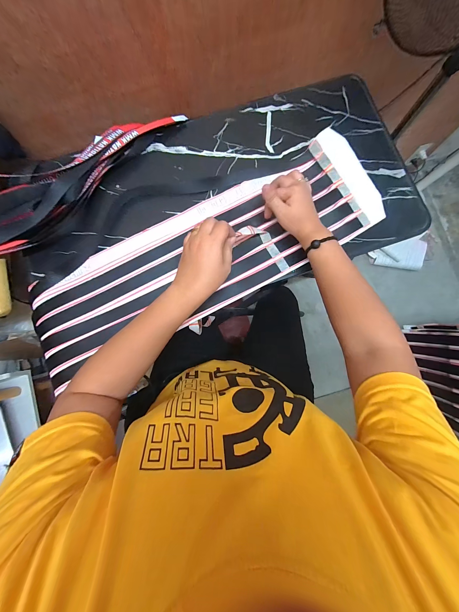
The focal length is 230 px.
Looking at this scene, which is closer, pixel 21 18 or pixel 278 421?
pixel 278 421

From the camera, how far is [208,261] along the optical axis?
0.33m

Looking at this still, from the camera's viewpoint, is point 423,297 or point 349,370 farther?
point 423,297

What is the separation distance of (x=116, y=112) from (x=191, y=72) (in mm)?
198

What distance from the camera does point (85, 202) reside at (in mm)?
468

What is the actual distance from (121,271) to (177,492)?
0.38 meters

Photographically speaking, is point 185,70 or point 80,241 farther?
point 185,70

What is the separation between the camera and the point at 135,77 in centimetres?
50.4

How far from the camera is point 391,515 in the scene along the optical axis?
17.6 cm

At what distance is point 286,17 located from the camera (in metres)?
0.49

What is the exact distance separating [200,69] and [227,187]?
284 mm

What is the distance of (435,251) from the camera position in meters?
1.18

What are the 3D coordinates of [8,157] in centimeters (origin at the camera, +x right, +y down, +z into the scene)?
(-45.7, -30.6, 48.3)

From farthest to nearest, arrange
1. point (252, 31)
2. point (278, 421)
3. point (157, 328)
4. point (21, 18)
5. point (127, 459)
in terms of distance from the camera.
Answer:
point (252, 31), point (21, 18), point (157, 328), point (278, 421), point (127, 459)

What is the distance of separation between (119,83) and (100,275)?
0.42 meters

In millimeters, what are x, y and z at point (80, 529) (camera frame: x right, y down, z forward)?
(-107, 161, 169)

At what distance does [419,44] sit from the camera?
502 millimetres

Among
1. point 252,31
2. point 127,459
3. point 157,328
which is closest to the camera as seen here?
point 127,459

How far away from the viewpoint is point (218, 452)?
0.24 m

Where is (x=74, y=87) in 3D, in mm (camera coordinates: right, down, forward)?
(-327, -460, 491)

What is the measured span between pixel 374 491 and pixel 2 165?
0.78m

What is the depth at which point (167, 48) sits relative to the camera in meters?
0.47

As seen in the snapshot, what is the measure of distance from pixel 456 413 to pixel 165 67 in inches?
40.57
